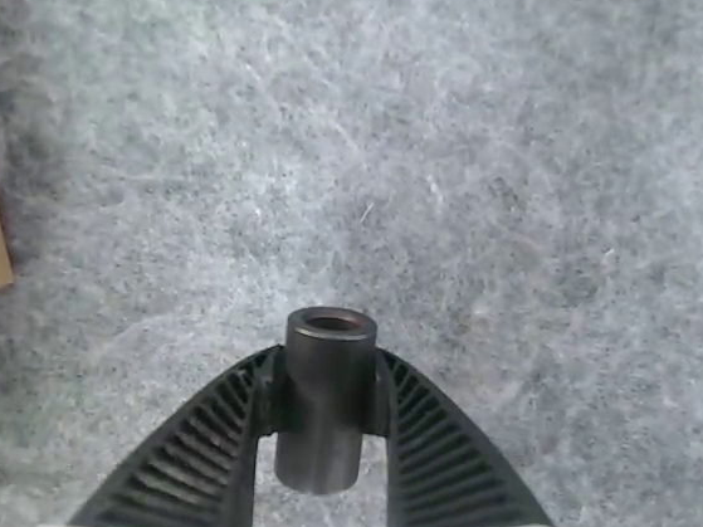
The straight-line distance between the black sleeve at pixel column 326, row 411 and the spot at pixel column 406, row 47 is 9.9 centimeters.
From the camera's viewpoint, the farther of the black sleeve at pixel column 326, row 411 and the spot at pixel column 195, row 481 is the black sleeve at pixel column 326, row 411.
The distance from the camera to the spot at pixel column 354, row 183 is 15.4 centimeters.
The picture puts the spot at pixel column 557, row 479 at a depth of 15.3 centimeters.
